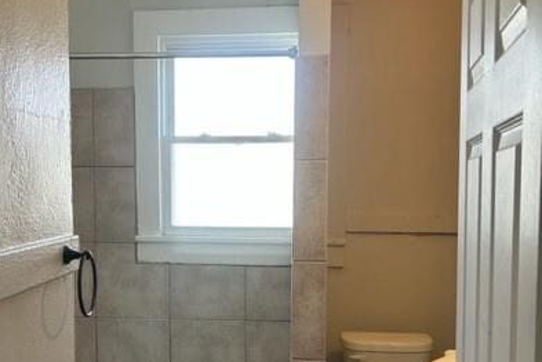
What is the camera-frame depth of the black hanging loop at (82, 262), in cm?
164.0
